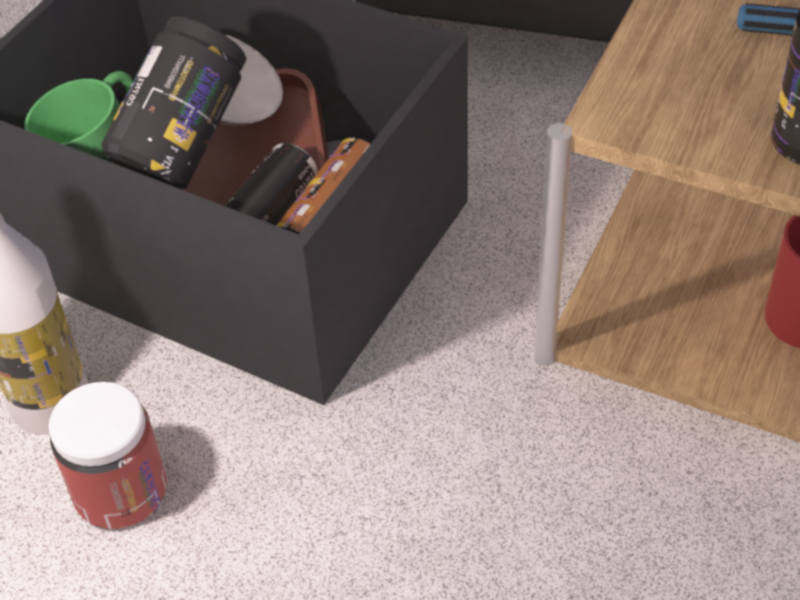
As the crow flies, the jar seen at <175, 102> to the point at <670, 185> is 0.53 m.
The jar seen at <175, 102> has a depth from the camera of 1.25 m.
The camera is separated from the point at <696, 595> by 1.18 m.
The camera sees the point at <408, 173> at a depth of 1.31 m.
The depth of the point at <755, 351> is 1.33 m.
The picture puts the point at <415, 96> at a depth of 1.27 m.
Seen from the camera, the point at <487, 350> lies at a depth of 1.36 m.
